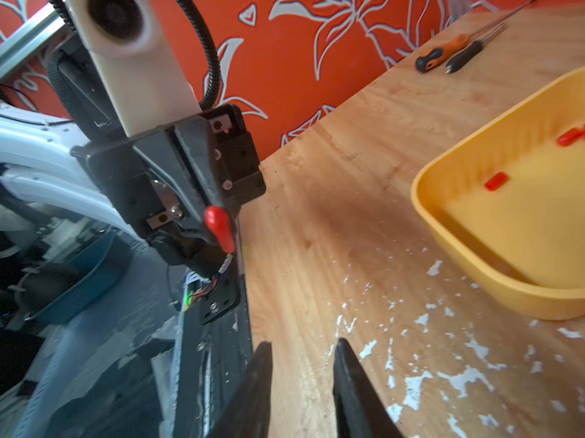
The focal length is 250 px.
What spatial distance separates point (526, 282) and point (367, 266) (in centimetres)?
14.7

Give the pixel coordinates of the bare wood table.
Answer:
[322,190]

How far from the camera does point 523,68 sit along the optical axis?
14.63 inches

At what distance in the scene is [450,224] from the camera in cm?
27.3

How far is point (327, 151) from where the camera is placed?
525 millimetres

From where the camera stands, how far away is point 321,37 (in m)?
0.593

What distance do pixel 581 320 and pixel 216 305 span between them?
0.402 metres

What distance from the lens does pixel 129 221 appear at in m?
0.170

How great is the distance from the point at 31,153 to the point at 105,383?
13.65 inches

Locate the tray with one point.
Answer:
(455, 234)

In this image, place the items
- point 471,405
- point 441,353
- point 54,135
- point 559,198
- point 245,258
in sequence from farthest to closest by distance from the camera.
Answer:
point 245,258 > point 54,135 > point 559,198 > point 441,353 > point 471,405

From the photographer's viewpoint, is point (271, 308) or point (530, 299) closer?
point (530, 299)

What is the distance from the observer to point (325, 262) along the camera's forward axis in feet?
1.117

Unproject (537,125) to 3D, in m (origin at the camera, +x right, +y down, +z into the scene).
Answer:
(0.275, -0.098, 0.259)

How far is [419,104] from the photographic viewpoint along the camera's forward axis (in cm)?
45.5

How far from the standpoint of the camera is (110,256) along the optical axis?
0.638 meters

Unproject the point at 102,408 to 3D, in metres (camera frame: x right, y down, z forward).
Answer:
(-0.285, 0.267, 0.391)

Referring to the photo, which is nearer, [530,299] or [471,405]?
[530,299]

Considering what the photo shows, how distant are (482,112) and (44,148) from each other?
61.2cm
